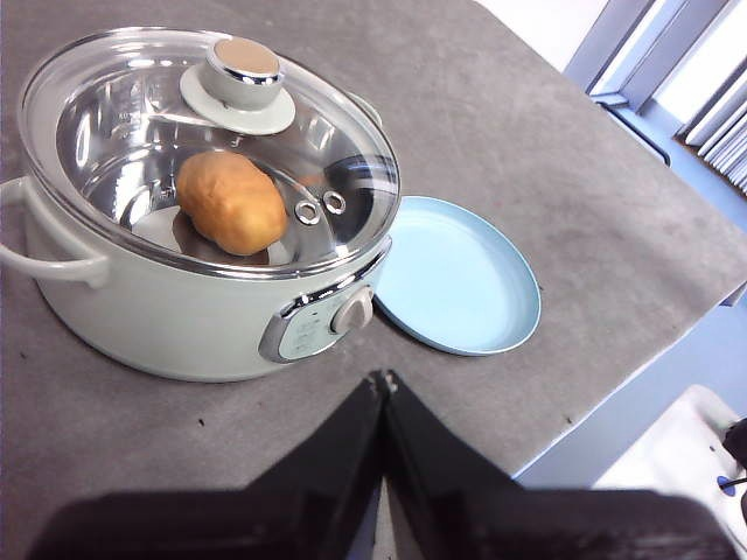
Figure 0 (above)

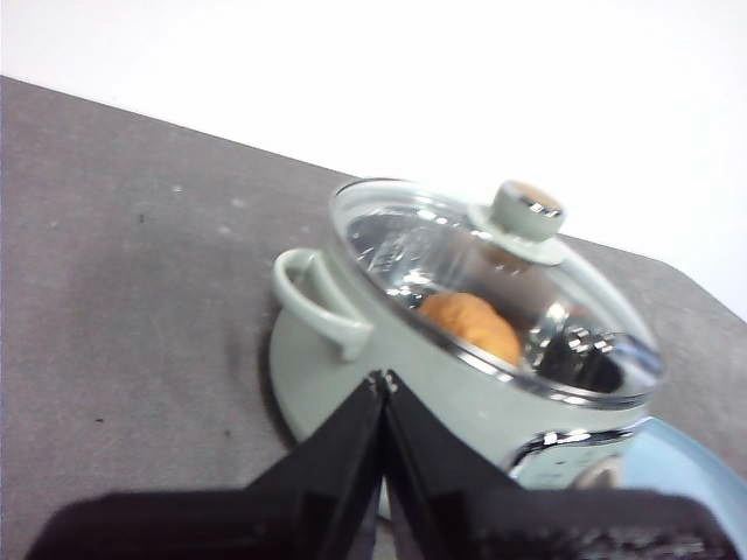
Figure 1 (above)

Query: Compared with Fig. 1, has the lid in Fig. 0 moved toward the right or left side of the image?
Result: Left
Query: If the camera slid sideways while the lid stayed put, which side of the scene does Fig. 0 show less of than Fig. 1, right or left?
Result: Left
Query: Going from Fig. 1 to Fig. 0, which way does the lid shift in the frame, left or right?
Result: Left
